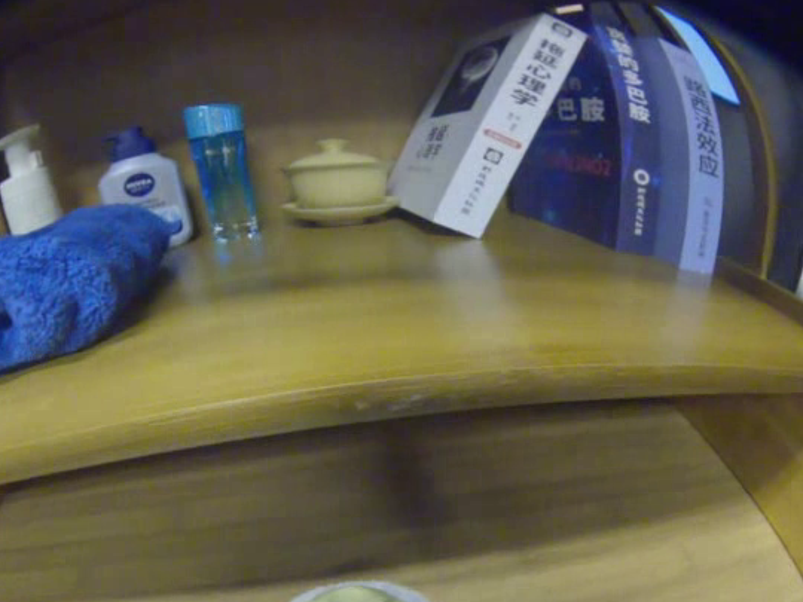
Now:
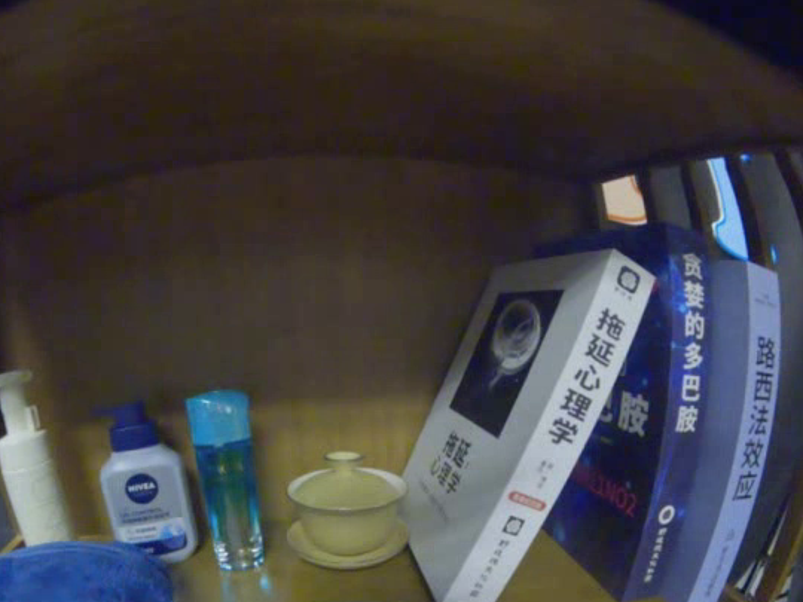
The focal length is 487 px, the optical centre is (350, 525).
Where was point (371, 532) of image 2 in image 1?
[359, 189]
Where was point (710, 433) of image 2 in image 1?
[663, 123]
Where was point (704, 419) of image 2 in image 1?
[655, 116]
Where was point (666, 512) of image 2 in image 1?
[640, 174]
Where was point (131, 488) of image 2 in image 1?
[129, 185]
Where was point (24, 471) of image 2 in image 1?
[25, 194]
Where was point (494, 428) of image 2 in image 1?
[465, 108]
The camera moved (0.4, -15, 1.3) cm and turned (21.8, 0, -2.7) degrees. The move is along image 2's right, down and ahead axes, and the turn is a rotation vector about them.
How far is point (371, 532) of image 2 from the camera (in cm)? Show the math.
Same point in image 1: (359, 189)
Lens distortion: too large to triangulate
Depth: about 32.5 cm
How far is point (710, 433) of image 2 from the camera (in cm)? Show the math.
Same point in image 1: (663, 123)
Lens distortion: too large to triangulate
Depth: about 21.8 cm
